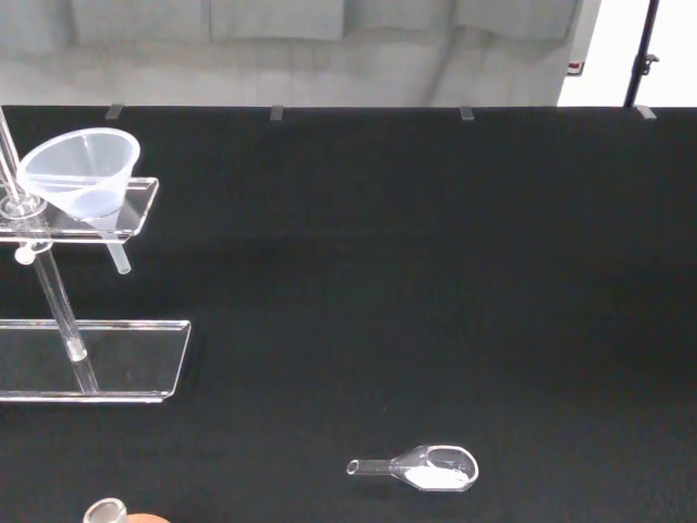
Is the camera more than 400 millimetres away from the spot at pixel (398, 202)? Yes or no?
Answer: yes
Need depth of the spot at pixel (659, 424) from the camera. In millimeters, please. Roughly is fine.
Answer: 603
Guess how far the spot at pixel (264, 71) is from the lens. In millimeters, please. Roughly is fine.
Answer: 1356
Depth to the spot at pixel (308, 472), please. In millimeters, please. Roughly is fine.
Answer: 559
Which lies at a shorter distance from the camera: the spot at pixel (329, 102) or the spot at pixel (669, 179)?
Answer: spot at pixel (669, 179)
